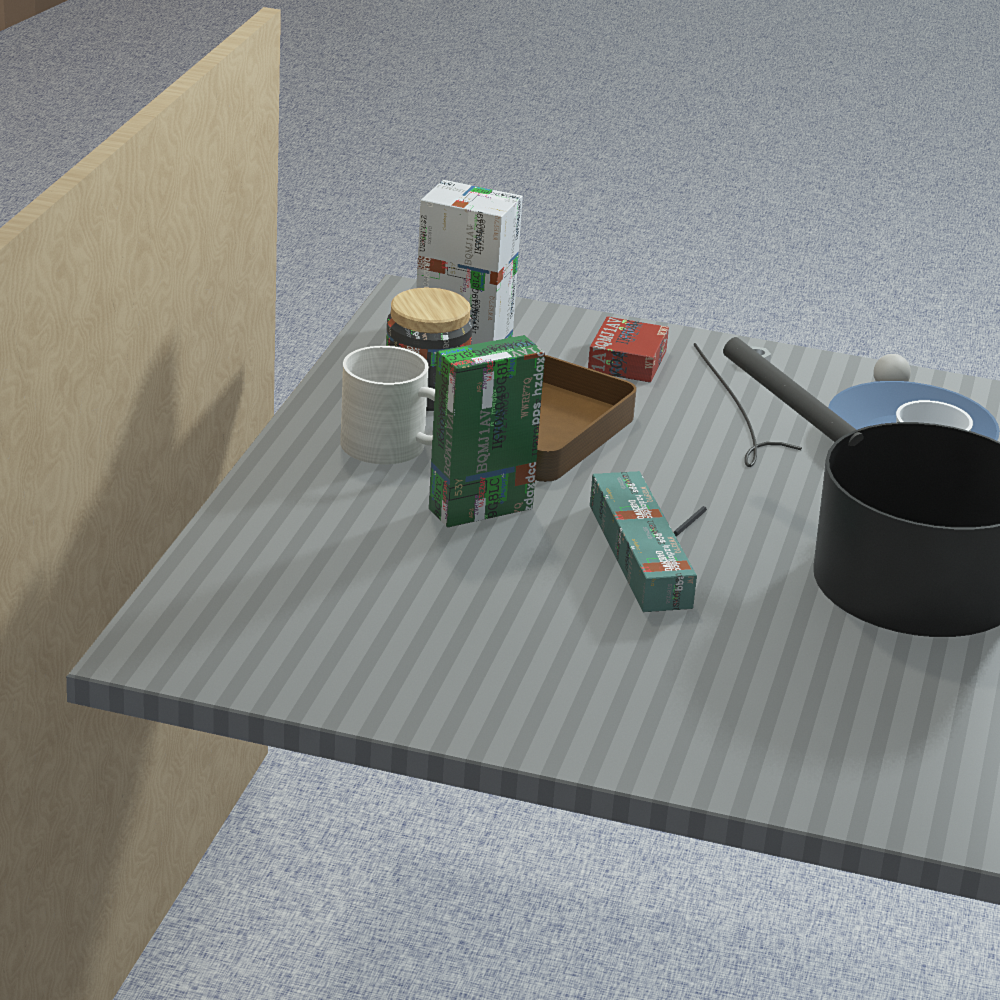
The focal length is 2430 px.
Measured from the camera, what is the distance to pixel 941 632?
2187 millimetres

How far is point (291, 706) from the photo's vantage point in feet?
6.672

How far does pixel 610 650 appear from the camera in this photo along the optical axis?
213.8 centimetres

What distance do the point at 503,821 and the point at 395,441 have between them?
0.848 metres

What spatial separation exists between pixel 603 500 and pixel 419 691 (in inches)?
13.17

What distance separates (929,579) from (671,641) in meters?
0.236

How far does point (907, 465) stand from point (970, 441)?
65 mm

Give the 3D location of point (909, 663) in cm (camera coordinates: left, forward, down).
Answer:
(-36.3, 214.9, 14.5)

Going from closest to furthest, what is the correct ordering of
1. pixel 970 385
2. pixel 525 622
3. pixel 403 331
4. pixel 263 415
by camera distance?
1. pixel 525 622
2. pixel 403 331
3. pixel 970 385
4. pixel 263 415

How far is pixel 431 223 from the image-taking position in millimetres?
2568

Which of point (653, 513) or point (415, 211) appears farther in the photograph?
point (415, 211)

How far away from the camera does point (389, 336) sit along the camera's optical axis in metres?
2.489

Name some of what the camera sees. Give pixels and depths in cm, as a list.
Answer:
- box (485, 430): 227.1 cm

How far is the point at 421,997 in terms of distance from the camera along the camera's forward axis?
279.7cm

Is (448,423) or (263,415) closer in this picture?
(448,423)

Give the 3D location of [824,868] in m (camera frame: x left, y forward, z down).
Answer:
(-0.408, 3.050, 0.463)

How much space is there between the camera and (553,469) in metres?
2.390

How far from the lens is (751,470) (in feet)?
8.006
